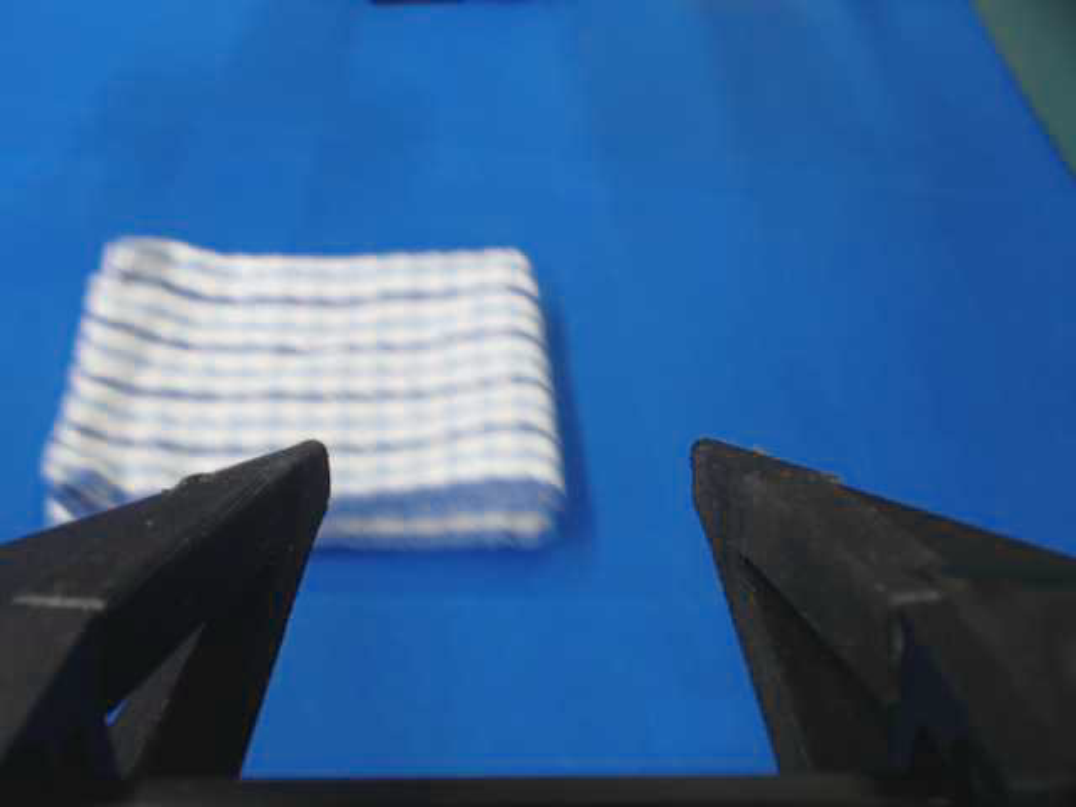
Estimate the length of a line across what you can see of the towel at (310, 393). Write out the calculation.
Real size ≈ 17.3 cm
Edges: (68, 386), (554, 402)
Size in the image = √((554 − 68)² + (402 − 386)²) = 486 px
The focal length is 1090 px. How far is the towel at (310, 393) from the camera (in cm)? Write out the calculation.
Depth = focal length × real size ÷ size in the image = 1090 × 17.3 ÷ 486 = 38.8 cm
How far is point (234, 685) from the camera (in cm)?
12.7
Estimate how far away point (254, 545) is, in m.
0.123
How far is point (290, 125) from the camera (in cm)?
55.0
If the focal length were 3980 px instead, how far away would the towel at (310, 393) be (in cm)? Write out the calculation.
Depth = focal length × real size ÷ size in the image = 3980 × 17.3 ÷ 486 = 141.7 cm
